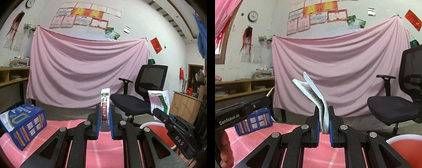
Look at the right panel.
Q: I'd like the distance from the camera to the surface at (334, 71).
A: Looks like 102.8 centimeters.
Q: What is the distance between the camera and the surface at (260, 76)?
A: Close to 105.2 centimeters.
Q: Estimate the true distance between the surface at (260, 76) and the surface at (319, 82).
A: The distance is about 74.9 centimeters.
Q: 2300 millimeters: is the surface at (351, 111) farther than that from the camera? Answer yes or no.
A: No.
